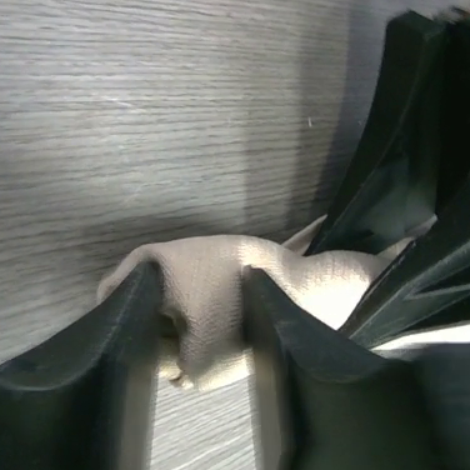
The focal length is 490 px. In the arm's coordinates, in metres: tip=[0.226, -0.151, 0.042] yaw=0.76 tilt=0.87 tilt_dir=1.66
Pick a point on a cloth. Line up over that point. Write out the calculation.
Cloth: at (204, 353)
Spot straight below the gripper: (201, 277)
Offset right in the picture ≈ -0.009 m
Offset up in the picture ≈ -0.016 m
Picture right, in the arm's axes = (cos(yaw), sin(yaw)) = (cos(0.76), sin(0.76)) = (0.725, 0.689)
Picture up, in the arm's axes = (-sin(yaw), cos(yaw)) = (-0.689, 0.725)
Move = offset right · picture right + offset up · picture up = -0.009 · (0.725, 0.689) + (-0.016) · (-0.689, 0.725) = (0.004, -0.018) m
Goal = tip + move = (0.226, -0.151) + (0.004, -0.018) = (0.230, -0.169) m
Distance to move = √(0.004² + (-0.018)²) = 0.018 m
Lined up already (within 0.02 m)? 0.018 < 0.02, so yes
